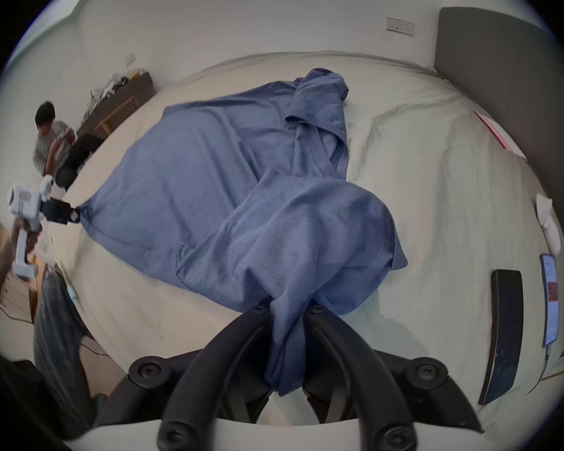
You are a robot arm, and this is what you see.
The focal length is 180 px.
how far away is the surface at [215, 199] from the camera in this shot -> About 21.0 cm from the camera.
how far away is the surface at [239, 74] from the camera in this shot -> About 60.9 cm from the camera.
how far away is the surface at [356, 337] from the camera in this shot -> About 6.5 cm from the camera.
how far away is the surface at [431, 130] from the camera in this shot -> About 23.7 cm from the camera.
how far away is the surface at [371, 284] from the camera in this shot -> About 11.7 cm from the camera.
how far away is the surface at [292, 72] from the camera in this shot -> About 49.2 cm from the camera.
